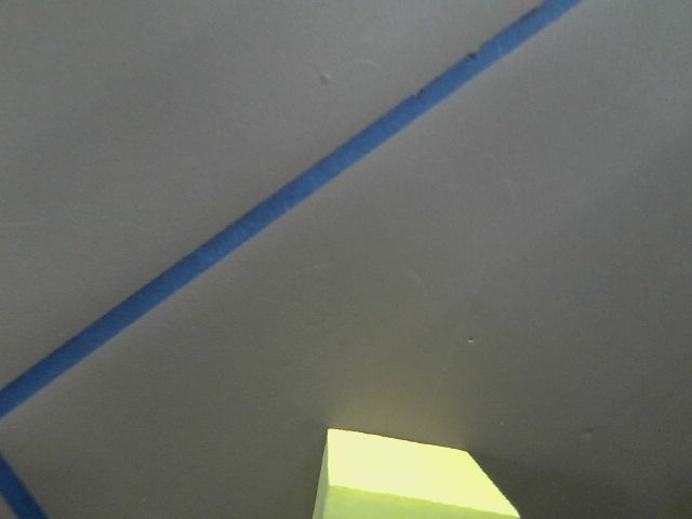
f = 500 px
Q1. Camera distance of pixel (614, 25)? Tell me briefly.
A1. Looks like 22.4 cm.

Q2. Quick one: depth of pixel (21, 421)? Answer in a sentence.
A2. It's roughly 20.6 cm from the lens.

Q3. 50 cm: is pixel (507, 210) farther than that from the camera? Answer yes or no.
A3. No.

